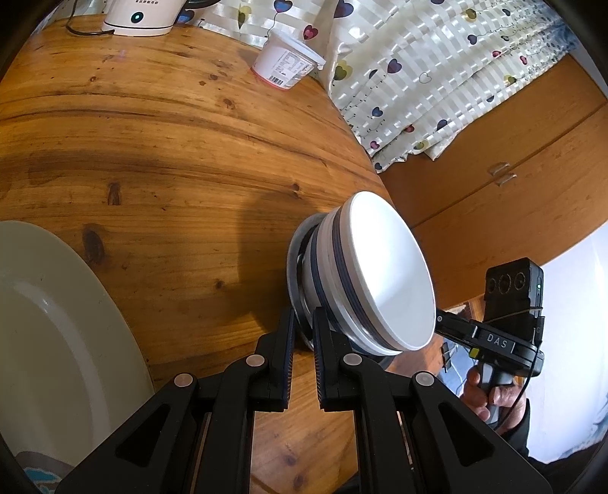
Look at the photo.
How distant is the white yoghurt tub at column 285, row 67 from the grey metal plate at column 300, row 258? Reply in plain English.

The white yoghurt tub at column 285, row 67 lies at a distance from the grey metal plate at column 300, row 258 of about 13.7 in.

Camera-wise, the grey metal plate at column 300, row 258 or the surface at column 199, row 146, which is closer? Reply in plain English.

Comparing how far the grey metal plate at column 300, row 258 and the surface at column 199, row 146 are from the camera, the nearer is the grey metal plate at column 300, row 258.

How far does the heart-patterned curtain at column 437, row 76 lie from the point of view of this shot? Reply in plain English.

The range from the camera to the heart-patterned curtain at column 437, row 76 is 22.5 in.

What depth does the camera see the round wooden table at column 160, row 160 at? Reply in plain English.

In this image, the depth of the round wooden table at column 160, row 160 is roughly 5.7 in.

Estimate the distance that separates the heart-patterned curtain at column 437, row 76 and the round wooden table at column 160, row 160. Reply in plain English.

A straight line from the heart-patterned curtain at column 437, row 76 to the round wooden table at column 160, row 160 would be 37.8 in long.

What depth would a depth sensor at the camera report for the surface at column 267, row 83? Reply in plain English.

The distance between the lens and the surface at column 267, row 83 is 12.7 in.

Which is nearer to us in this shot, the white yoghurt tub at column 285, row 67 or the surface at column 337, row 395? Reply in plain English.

Between the white yoghurt tub at column 285, row 67 and the surface at column 337, row 395, the lens is nearest to the surface at column 337, row 395.

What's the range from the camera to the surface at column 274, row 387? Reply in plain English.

The distance between the lens and the surface at column 274, row 387 is 2.7 in.

